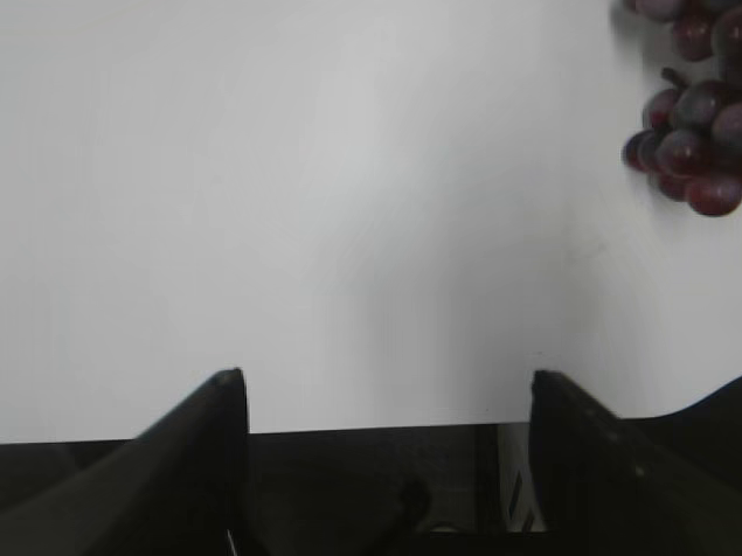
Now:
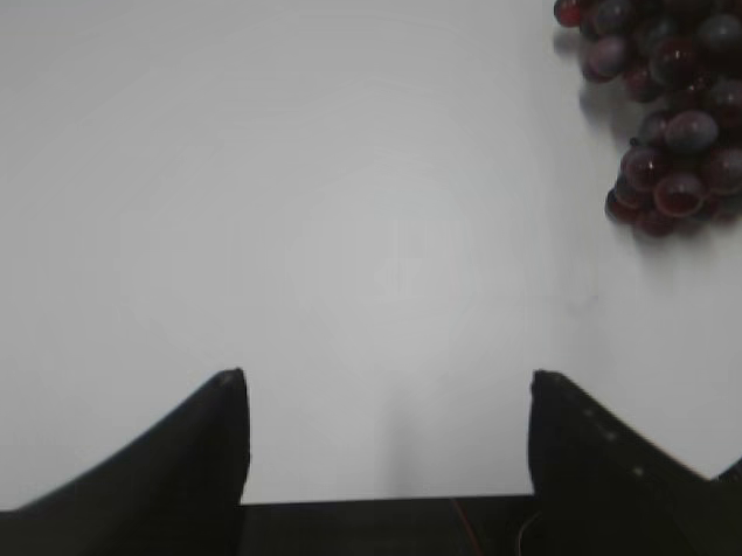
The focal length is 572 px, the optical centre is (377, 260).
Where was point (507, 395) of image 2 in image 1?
[500, 344]
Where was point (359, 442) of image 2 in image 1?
[357, 387]
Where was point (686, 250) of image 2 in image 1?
hidden
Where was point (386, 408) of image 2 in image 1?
[382, 358]
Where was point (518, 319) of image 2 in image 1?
[516, 272]
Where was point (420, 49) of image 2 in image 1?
out of view
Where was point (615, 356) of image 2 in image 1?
[610, 307]
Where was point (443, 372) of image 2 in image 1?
[438, 325]
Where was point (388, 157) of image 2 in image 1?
[375, 90]
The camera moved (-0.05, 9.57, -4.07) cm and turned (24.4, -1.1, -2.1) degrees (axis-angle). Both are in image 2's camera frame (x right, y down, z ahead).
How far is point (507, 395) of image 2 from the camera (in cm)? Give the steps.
In image 1: (500, 344)
Lens distortion: small
With the camera's turn undone = (500, 344) rotated by (-24.4, 1.1, 2.1) degrees = (526, 635)
Shift in y = 635 - 395 = 240 px
Pixels from centre = 635 - 260 = 375 px
Depth = (focal length * move down - pixels from centre * move ahead) / shift = (572 * 9.57 - 375 * (-4.07)) / 240 = (5474.04 - (-1526.25)) / 240 = 7000.29 / 240 = 29.2 cm
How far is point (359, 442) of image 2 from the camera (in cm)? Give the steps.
In image 1: (357, 387)
Lens distortion: small
With the camera's turn undone = (357, 387) rotated by (-24.4, 1.1, 2.1) degrees = (354, 689)
Shift in y = 689 - 442 = 247 px
Pixels from centre = 689 - 260 = 429 px
Depth = (focal length * move down - pixels from centre * move ahead) / shift = (572 * 9.57 - 429 * (-4.07)) / 247 = (5474.04 - (-1746.03)) / 247 = 7220.07 / 247 = 29.2 cm
